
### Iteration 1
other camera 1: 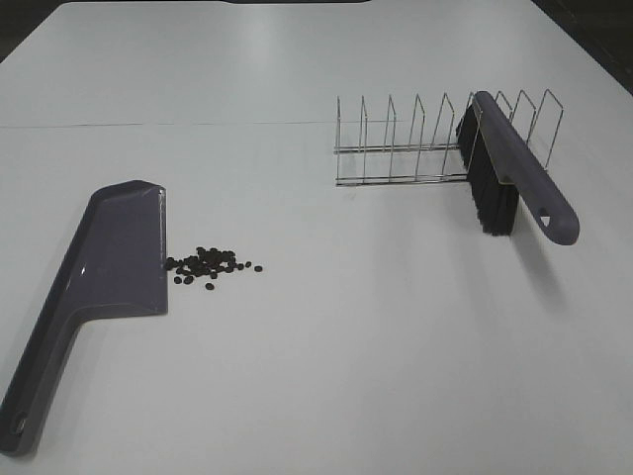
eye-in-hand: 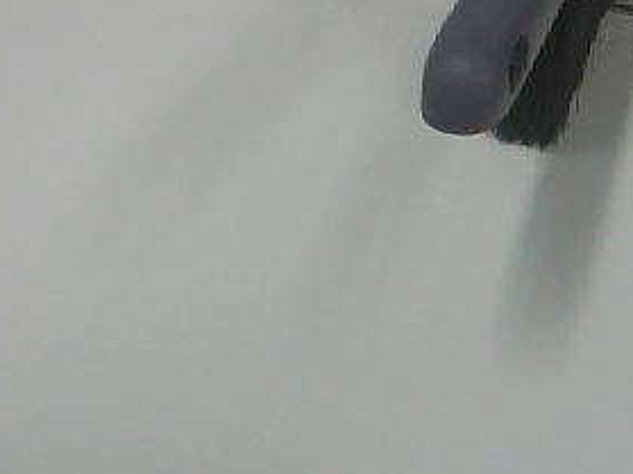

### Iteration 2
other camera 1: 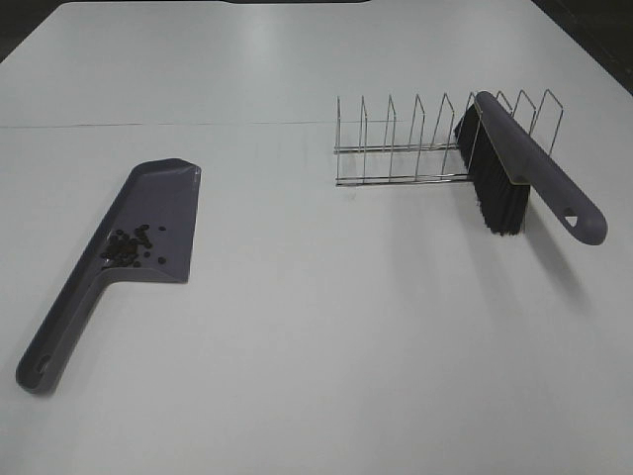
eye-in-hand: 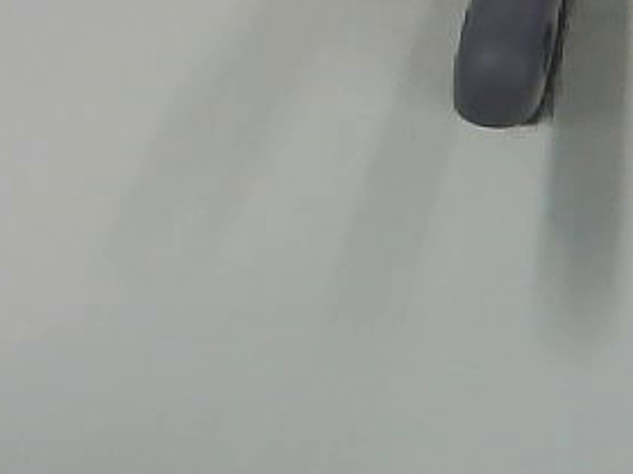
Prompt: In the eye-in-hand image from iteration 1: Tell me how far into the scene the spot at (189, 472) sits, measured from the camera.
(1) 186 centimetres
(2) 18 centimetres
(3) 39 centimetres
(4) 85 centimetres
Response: 3

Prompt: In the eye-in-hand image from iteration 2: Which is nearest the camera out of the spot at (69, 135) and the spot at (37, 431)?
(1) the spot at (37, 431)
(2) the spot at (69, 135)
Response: 1

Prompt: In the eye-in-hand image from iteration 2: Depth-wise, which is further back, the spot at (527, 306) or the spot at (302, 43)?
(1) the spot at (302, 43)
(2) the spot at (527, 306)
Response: 1

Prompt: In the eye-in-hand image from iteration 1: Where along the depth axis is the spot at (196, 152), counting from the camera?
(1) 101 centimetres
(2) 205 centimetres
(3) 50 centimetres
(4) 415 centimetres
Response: 3

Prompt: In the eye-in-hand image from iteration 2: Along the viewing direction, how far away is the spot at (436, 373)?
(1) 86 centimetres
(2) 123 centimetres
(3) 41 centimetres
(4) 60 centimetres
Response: 3

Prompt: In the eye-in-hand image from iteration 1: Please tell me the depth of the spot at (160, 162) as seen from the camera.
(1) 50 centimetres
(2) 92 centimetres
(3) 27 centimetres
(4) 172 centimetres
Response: 1

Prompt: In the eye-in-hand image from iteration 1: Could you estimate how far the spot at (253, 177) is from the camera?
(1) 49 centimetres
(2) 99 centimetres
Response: 1

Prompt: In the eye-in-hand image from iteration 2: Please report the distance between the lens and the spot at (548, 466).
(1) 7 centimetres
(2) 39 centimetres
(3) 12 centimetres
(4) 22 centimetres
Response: 2

